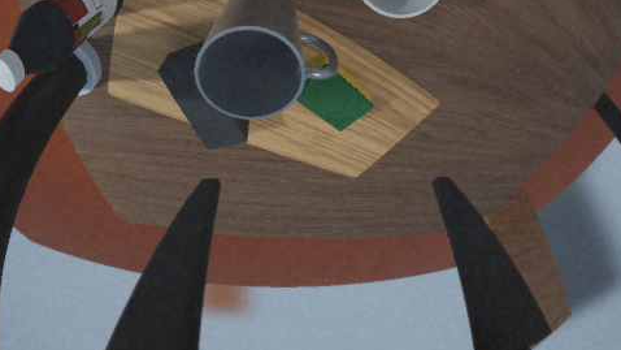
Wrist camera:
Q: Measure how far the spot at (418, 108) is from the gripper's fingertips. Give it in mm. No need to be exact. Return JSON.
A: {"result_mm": 331}
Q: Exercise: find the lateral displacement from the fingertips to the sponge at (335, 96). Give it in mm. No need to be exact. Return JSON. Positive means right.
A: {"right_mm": 33}
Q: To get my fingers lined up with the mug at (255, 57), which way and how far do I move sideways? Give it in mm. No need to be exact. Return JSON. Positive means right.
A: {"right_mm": -60}
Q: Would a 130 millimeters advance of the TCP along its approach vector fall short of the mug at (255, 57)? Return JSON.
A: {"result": true}
